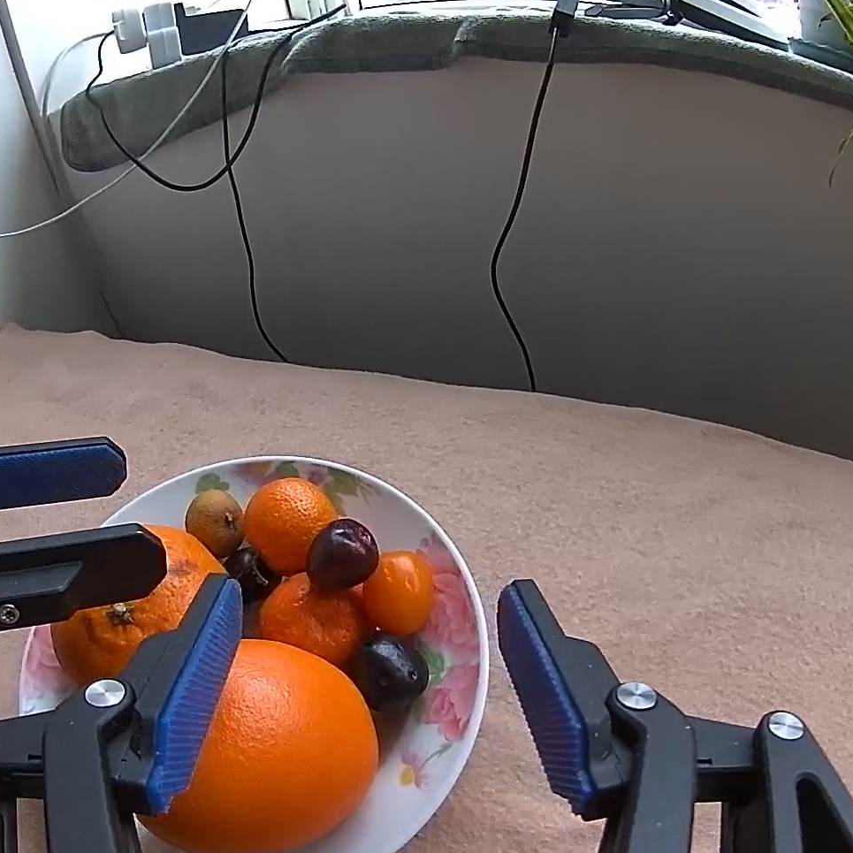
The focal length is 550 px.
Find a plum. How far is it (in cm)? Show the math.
Location: (343, 552)
Opposite edges: (306, 572), (374, 539)
Size in pixels = √((374 − 306)² + (572 − 539)²) = 76 px
Actual size ≈ 2.4 cm
Depth = focal length × actual size ÷ size in pixels = 550 × 2.4 ÷ 76 = 17.4 cm
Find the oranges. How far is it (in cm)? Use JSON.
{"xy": [264, 749], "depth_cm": 11.2}
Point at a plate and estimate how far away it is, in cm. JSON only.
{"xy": [450, 740], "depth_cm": 14.3}
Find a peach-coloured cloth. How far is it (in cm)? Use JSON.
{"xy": [671, 528], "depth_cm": 20.9}
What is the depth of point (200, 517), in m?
0.205
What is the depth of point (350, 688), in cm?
14.0
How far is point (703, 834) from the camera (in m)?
0.121
